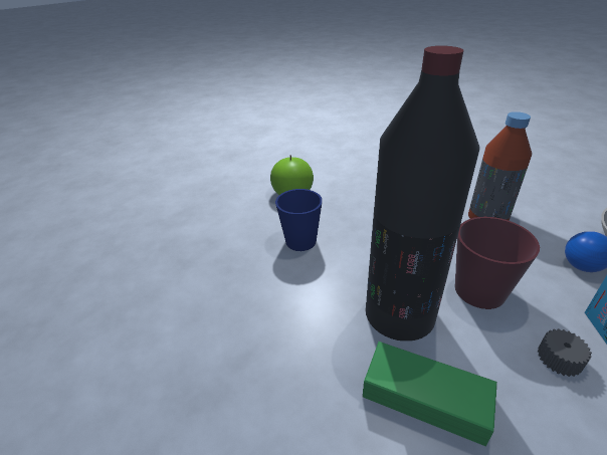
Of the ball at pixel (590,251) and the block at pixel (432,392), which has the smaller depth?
The block
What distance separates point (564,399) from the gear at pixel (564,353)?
0.046 metres
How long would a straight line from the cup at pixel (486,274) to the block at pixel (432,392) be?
0.156 metres
